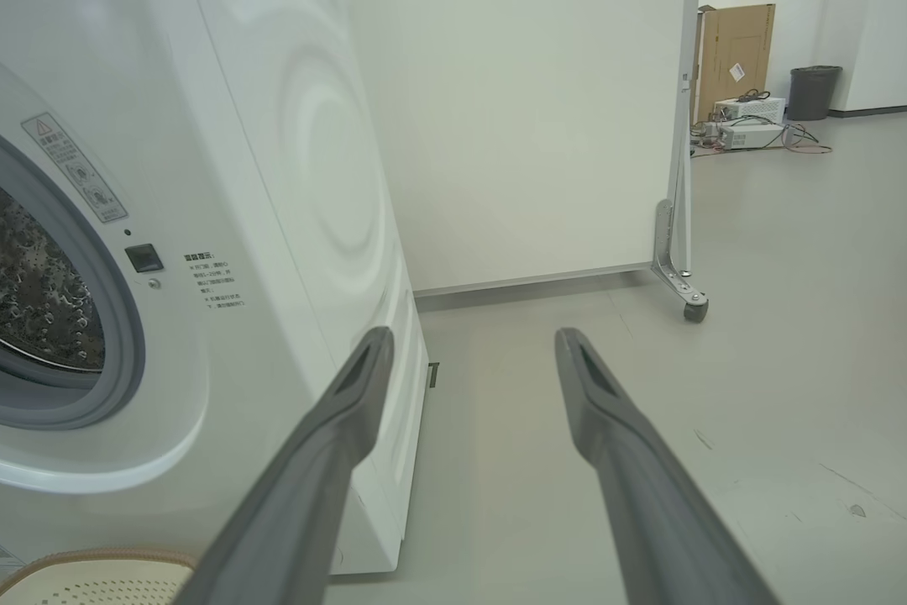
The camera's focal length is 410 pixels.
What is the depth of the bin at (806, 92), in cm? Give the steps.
Physical span ≈ 39.1 cm
Edges: (789, 90), (832, 96)
Apparent span = √((832 − 789)² + (96 − 90)²) = 43 px
Depth = focal length × physical span / apparent span = 410 × 39.1 / 43 = 372.8 cm
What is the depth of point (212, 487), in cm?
44.4
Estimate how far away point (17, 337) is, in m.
0.501
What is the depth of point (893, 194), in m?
1.551
